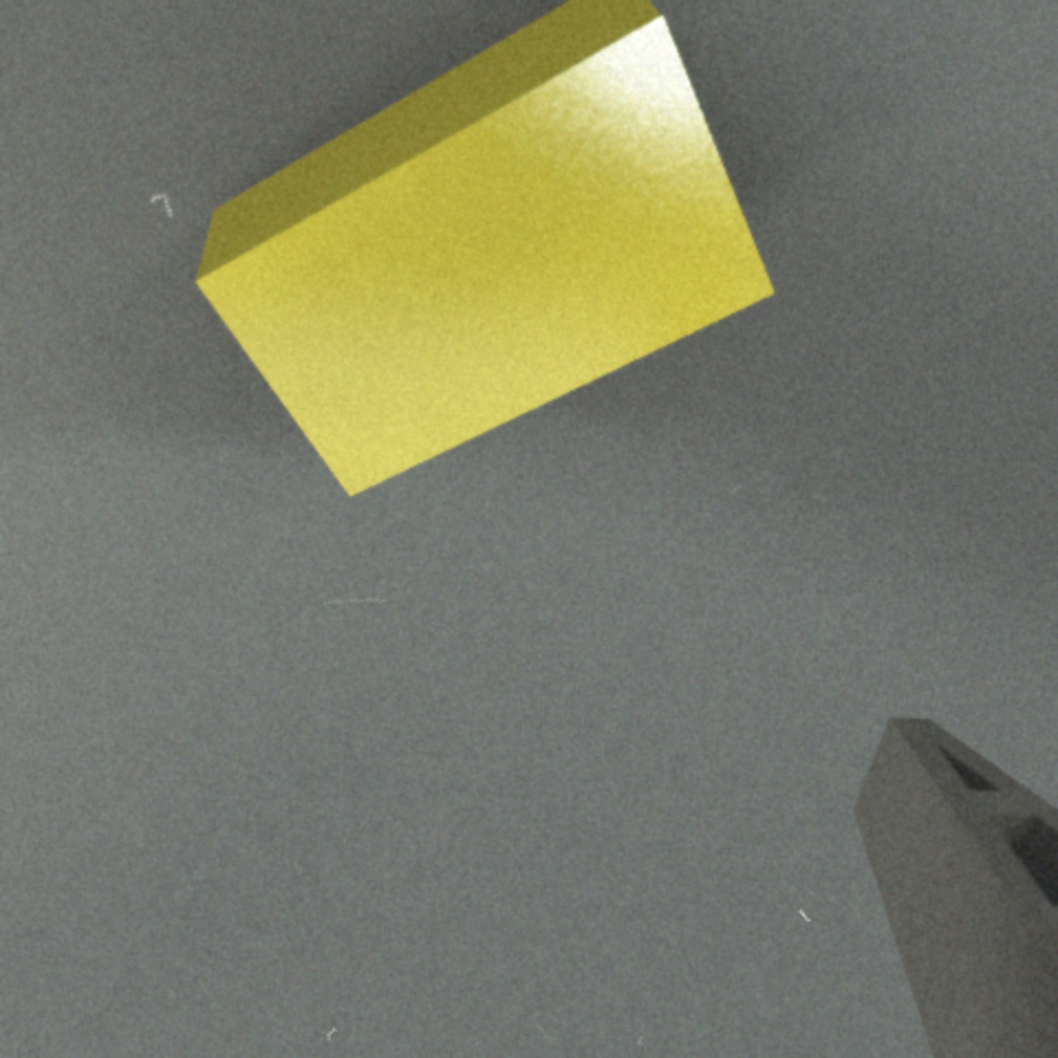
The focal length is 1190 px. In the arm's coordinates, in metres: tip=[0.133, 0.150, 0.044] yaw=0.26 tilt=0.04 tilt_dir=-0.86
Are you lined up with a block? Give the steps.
Block: pixel (486, 243)
Going straight down, the gripper lands at: (395, 445)
Gap right in the image ~ 0.007 m
Gap up in the image ~ 0.044 m
Image right, in the arm's axes = (cos(yaw), sin(yaw)) = (cos(0.26), sin(0.26)) = (0.966, 0.257)
Image up, in the arm's axes = (-sin(yaw), cos(yaw)) = (-0.257, 0.966)
Move = gap right * image right + gap up * image up = 0.007 * (0.966, 0.257) + 0.044 * (-0.257, 0.966) = (-0.005, 0.044) m
Target = tip + move = (0.133, 0.150) + (-0.005, 0.044) = (0.128, 0.194) m
Length of the move = sqrt((-0.005)**2 + 0.044**2) = 0.044 m
Lined up (within 0.02 m)? 0.044 >= 0.02, so no
